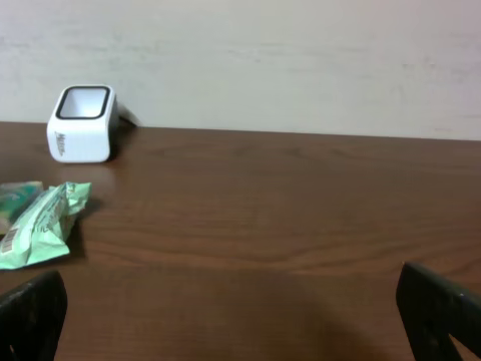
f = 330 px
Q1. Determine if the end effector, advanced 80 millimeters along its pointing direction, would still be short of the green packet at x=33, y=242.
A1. yes

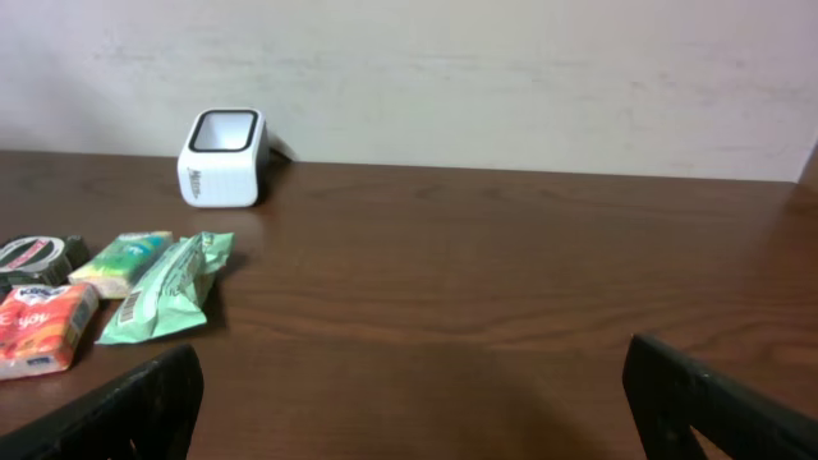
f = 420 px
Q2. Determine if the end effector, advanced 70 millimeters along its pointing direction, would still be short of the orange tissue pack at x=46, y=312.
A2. yes

